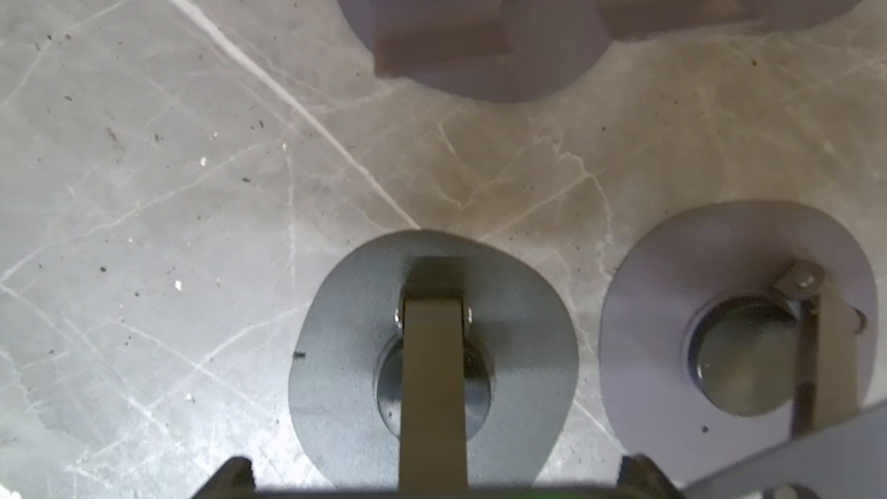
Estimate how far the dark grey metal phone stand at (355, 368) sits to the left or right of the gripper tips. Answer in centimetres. Left 2 centimetres
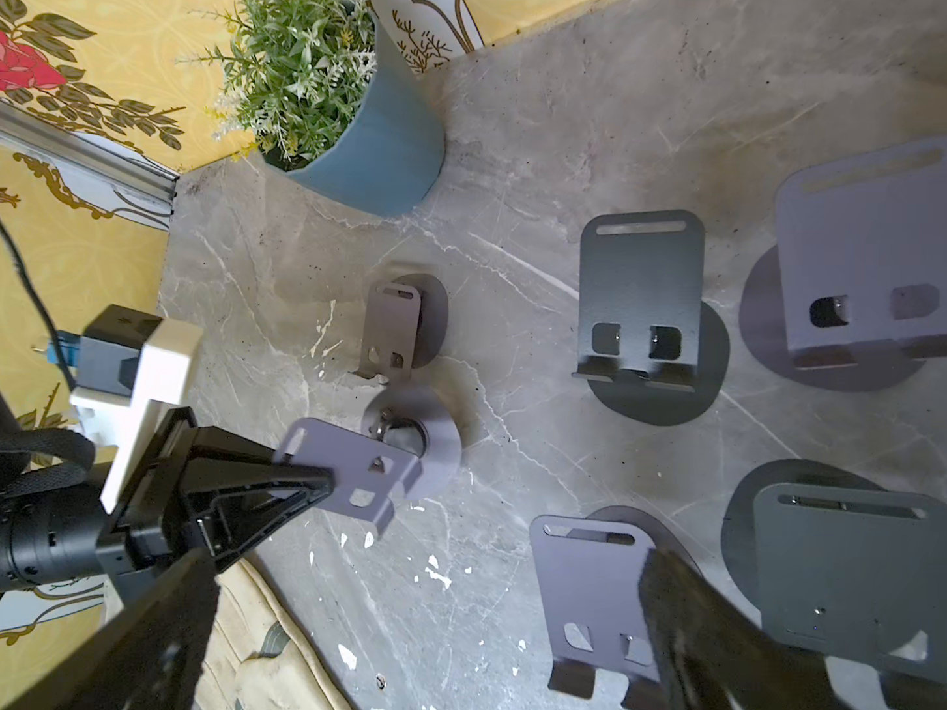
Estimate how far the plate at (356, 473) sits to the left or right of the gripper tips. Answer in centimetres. Left 4 centimetres
